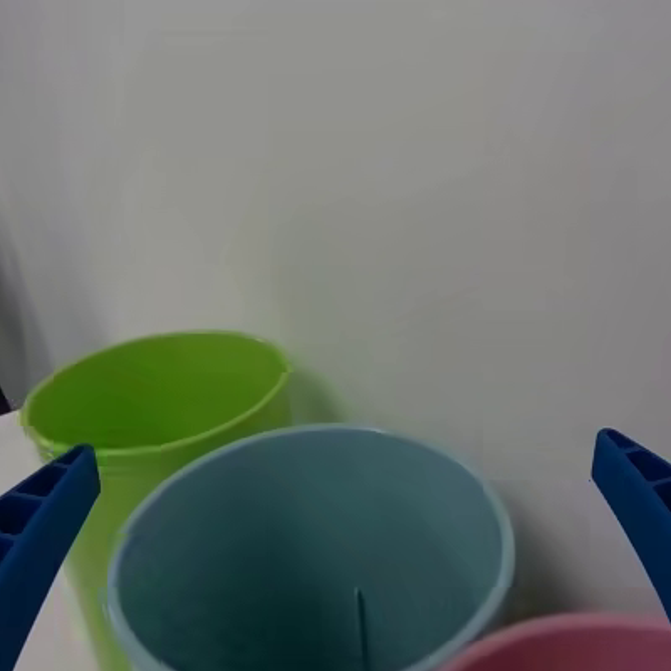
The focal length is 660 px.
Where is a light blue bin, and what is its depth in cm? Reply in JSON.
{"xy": [277, 618], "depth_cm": 37.2}
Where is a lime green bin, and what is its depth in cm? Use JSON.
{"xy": [140, 416], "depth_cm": 50.1}
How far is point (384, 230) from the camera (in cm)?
36.9
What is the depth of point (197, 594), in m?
0.33
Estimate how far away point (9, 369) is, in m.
2.22
